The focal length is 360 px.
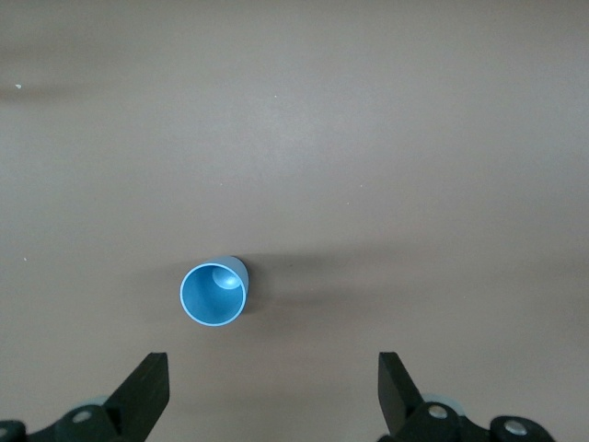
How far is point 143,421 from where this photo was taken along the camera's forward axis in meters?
0.126

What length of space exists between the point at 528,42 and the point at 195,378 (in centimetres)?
70.3

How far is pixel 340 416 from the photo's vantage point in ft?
1.879

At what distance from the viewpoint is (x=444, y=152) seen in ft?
1.710

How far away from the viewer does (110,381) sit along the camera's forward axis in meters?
0.559

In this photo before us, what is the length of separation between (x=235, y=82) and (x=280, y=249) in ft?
0.815

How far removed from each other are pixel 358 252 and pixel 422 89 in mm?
253

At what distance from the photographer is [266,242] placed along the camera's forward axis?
53.5 cm

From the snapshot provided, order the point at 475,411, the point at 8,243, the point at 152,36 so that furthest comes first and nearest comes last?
the point at 475,411, the point at 8,243, the point at 152,36

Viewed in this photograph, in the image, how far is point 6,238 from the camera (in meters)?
0.528

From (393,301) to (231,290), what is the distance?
0.812 feet

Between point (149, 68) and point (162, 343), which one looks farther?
point (162, 343)

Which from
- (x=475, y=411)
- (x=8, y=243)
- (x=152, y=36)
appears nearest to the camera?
(x=152, y=36)

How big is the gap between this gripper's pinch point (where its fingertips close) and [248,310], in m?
0.395

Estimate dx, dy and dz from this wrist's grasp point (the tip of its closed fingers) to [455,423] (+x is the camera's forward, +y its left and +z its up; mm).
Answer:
(-65, -55, 7)

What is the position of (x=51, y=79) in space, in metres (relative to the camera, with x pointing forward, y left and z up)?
(0.500, 0.347, 0.205)

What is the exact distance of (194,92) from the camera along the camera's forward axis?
50.5 centimetres

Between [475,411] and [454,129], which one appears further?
[475,411]

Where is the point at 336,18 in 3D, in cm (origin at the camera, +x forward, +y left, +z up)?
(49.6, -5.5, 28.8)

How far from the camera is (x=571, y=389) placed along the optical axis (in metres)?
0.573

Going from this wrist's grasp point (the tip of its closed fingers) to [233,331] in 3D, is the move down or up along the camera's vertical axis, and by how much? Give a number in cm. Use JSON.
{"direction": "down", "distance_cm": 10.2}

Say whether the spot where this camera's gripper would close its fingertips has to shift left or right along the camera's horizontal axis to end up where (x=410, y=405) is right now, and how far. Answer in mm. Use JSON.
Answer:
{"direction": "right", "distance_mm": 46}

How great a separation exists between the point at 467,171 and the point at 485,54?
0.546ft

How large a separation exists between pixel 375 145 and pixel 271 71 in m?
0.181

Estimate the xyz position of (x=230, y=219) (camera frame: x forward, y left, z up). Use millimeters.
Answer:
(529, 99, 8)

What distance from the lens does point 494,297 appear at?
55.1 cm
